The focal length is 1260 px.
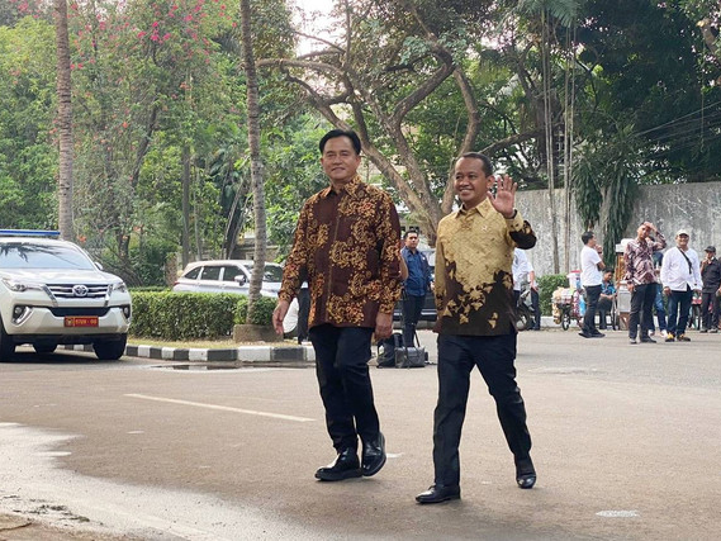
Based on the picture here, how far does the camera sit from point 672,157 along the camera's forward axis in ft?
119

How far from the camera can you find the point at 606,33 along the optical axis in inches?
1372

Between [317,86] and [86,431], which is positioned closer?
[86,431]

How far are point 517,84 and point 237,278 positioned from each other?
60.7 ft

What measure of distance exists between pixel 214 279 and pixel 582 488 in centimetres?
2082

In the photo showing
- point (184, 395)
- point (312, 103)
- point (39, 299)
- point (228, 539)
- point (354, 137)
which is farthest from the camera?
point (312, 103)

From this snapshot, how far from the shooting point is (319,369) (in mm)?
7071

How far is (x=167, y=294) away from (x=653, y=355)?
8347 millimetres

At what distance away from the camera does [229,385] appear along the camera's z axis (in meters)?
13.1

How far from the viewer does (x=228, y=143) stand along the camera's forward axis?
4039cm

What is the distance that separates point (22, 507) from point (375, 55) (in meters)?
28.1

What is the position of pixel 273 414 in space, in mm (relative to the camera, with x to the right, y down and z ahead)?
(-698, 1153, 10072)

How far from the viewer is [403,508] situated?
615 centimetres

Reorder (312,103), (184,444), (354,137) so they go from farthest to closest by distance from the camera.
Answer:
(312,103) → (184,444) → (354,137)

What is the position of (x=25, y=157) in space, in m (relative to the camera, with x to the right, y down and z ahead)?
(-12.98, -4.38, 48.97)

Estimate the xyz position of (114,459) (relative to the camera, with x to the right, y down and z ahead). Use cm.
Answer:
(-153, 117, 784)

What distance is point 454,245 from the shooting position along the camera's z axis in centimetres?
669

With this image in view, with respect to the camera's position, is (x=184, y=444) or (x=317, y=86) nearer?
(x=184, y=444)

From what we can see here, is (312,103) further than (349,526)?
Yes

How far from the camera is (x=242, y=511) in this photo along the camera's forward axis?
20.0 feet

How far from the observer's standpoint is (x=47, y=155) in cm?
4443

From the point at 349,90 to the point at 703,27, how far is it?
9453 millimetres

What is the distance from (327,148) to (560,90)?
29557 mm
